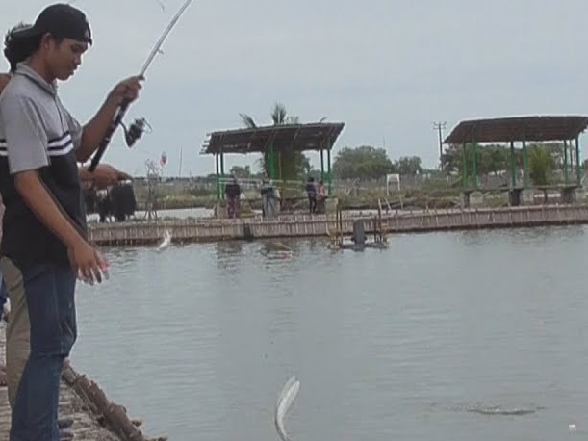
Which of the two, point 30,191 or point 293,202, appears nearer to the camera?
point 30,191

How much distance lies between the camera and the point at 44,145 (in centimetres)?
477

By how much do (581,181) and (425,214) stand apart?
12338 millimetres

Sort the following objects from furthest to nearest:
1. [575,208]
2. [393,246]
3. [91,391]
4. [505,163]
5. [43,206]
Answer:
[505,163] > [575,208] > [393,246] > [91,391] > [43,206]

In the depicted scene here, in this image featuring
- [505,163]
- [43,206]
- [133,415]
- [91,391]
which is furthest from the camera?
[505,163]

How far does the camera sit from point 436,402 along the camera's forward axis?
36.6ft

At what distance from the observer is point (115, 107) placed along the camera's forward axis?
16.7 ft

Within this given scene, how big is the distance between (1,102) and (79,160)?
495 mm

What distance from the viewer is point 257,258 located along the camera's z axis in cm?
3193

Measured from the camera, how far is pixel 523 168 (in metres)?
47.3

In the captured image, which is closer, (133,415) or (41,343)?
(41,343)

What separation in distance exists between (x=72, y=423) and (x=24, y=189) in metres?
2.28

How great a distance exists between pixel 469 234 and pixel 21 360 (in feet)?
117

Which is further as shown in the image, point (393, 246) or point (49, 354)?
point (393, 246)

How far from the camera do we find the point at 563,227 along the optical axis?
4194cm

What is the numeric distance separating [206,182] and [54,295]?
46648 millimetres

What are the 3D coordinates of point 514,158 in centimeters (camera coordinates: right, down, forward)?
(776, -220, 4799)

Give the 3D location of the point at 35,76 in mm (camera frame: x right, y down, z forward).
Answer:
(-968, -539, 4913)

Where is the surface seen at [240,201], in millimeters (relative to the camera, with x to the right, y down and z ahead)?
(-1815, -631, 44774)

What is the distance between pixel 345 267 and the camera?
1132 inches

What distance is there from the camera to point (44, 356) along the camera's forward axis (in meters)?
4.92

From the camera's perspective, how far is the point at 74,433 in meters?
6.42

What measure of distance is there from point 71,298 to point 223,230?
112 feet
